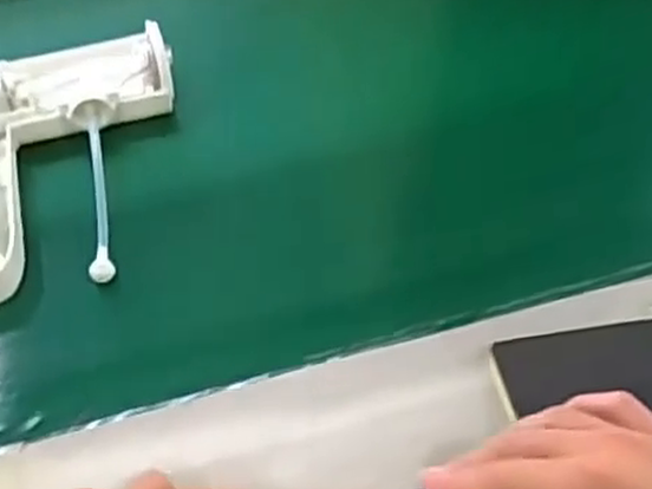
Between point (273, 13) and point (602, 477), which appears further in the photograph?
point (273, 13)

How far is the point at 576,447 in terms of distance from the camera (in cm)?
34.2

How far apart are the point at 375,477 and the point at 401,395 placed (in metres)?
0.049

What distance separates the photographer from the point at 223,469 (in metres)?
0.433

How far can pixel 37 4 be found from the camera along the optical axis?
2.379 ft

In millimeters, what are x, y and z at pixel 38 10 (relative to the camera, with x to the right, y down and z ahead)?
(-233, -189, 726)

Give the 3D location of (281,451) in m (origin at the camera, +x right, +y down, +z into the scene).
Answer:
(-0.022, 0.103, 0.443)

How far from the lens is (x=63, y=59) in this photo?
60.9 centimetres

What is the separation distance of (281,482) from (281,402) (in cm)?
4.5

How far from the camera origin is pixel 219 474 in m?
0.431

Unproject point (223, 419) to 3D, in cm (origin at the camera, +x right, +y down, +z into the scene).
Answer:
(-5.2, 9.0, 45.5)

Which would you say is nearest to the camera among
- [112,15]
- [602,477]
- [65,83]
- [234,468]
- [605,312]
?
[602,477]

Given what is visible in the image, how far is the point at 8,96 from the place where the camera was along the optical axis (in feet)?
1.914

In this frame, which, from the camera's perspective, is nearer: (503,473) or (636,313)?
(503,473)

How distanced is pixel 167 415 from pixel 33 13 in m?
0.410

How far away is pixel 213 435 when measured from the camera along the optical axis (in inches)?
17.60

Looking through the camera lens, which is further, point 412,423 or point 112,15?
point 112,15

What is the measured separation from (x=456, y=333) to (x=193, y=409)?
147mm

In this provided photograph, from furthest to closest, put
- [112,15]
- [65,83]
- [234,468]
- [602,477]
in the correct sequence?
1. [112,15]
2. [65,83]
3. [234,468]
4. [602,477]

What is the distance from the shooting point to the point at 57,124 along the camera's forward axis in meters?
0.582

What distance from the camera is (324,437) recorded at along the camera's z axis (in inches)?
17.71

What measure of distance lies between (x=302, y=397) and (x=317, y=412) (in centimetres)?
1.2
